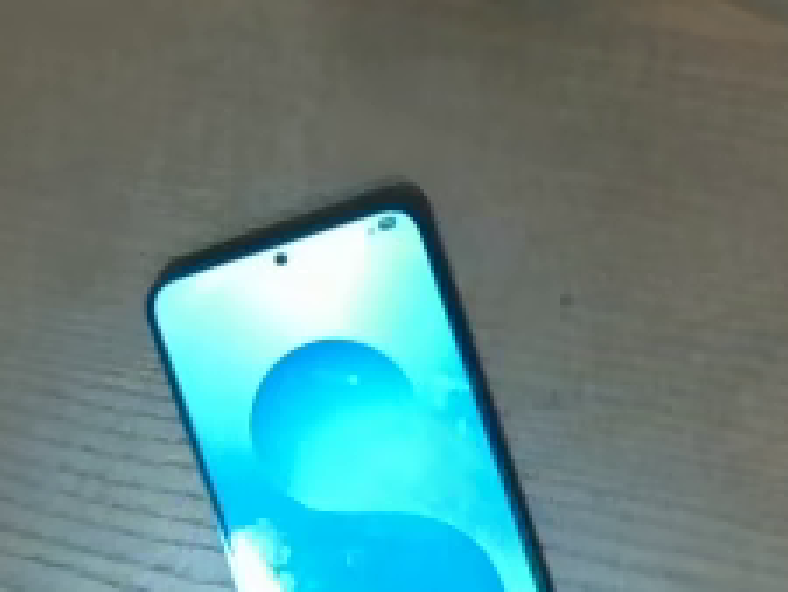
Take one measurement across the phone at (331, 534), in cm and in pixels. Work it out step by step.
Actual size ≈ 7.6 cm
Endpoints: (233, 566), (513, 476)
Size in pixels = √((513 − 233)² + (566 − 476)²) = 294 px
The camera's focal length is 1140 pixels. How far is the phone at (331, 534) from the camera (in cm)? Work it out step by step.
Depth = focal length × actual size ÷ size in pixels = 1140 × 7.6 ÷ 294 = 29.5 cm
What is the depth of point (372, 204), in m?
0.296
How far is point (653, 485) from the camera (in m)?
0.297
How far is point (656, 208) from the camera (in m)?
0.294
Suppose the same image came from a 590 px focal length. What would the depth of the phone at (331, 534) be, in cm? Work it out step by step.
Depth = focal length × actual size ÷ size in pixels = 590 × 7.6 ÷ 294 = 15.3 cm
